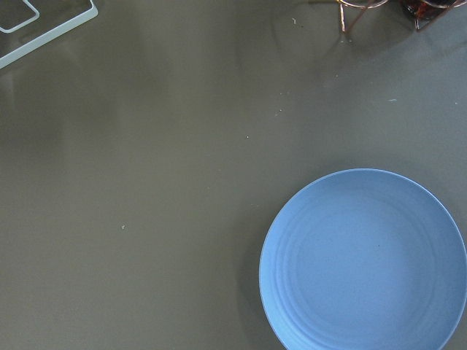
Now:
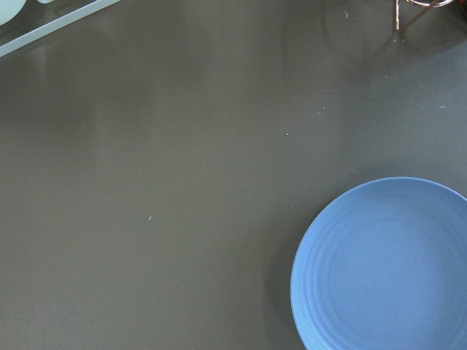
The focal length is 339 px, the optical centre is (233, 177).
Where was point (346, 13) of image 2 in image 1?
[294, 19]
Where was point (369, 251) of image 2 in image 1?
[334, 241]
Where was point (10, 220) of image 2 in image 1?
out of view
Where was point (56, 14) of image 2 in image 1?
[21, 42]
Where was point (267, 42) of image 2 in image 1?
[222, 52]
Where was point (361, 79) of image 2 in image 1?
[313, 79]
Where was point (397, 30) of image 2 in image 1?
[343, 31]
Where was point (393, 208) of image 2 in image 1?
[353, 199]
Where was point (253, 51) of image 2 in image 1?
[209, 62]
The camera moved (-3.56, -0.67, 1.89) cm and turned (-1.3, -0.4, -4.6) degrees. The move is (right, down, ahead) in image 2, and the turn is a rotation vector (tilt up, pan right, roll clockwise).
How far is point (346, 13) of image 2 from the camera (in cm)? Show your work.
In image 1: (294, 19)
Lens distortion: small
With the camera's turn undone = (294, 19) rotated by (1.3, 0.4, 4.6) degrees = (310, 15)
Parallax in x = 310 - 346 = -36 px
Pixels from centre = 310 - 233 = 77 px
Depth = (focal length * move right - pixels from centre * move ahead) / parallax = (339 * (-3.56) - 77 * 1.89) / (-36) = (-1206.84 - 145.53) / (-36) = -1352.37 / (-36) = 37.6 cm
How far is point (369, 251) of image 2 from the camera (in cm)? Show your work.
In image 1: (334, 241)
Lens distortion: small
With the camera's turn undone = (334, 241) rotated by (1.3, 0.4, 4.6) degrees = (331, 241)
Parallax in x = 331 - 369 = -38 px
Pixels from centre = 331 - 233 = 98 px
Depth = (focal length * move right - pixels from centre * move ahead) / parallax = (339 * (-3.56) - 98 * 1.89) / (-38) = (-1206.84 - 185.22) / (-38) = -1392.06 / (-38) = 36.6 cm
